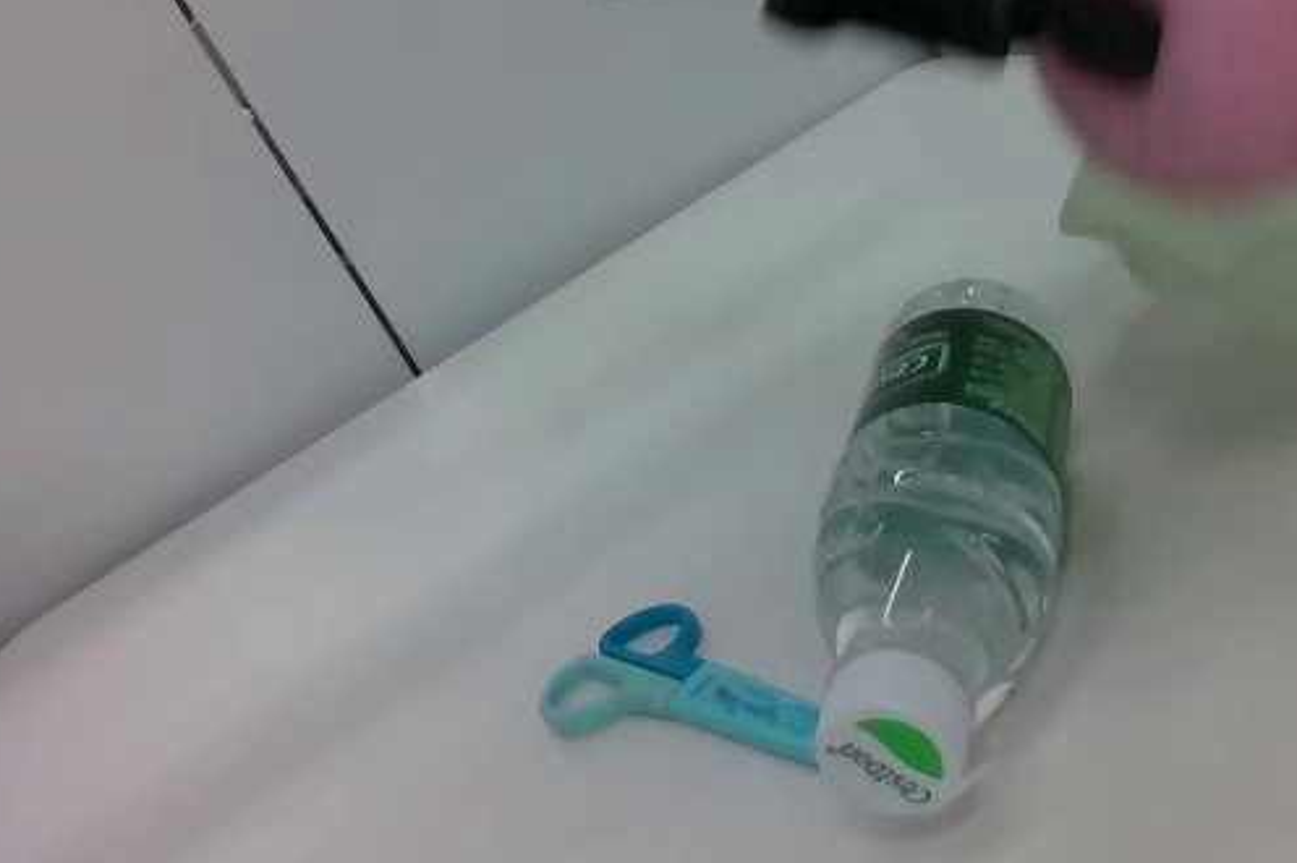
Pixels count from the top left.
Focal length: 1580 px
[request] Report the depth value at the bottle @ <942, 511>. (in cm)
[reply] Approximately 37.2 centimetres.
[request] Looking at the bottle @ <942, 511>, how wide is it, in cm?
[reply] 5.8 centimetres, roughly.
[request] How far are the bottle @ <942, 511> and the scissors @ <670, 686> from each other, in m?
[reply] I get 0.112 metres.
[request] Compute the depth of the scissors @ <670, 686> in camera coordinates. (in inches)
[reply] Depth: 17.2 inches.
